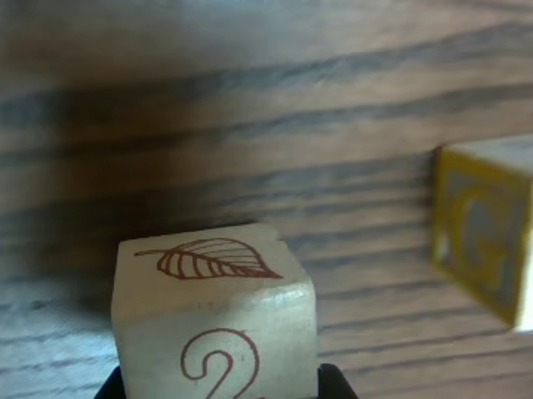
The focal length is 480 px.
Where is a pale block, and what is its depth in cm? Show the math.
Location: (213, 290)
Opposite edges: (121, 356), (315, 321)
Size in pixels = sqrt((315 - 121)^2 + (356 - 321)^2) = 197 px
Actual size ≈ 3.0 cm
Depth = focal length * actual size / size in pixels = 480 * 3.0 / 197 = 7.3 cm
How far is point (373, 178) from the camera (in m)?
0.104
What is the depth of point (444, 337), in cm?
12.2
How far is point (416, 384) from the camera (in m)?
0.126
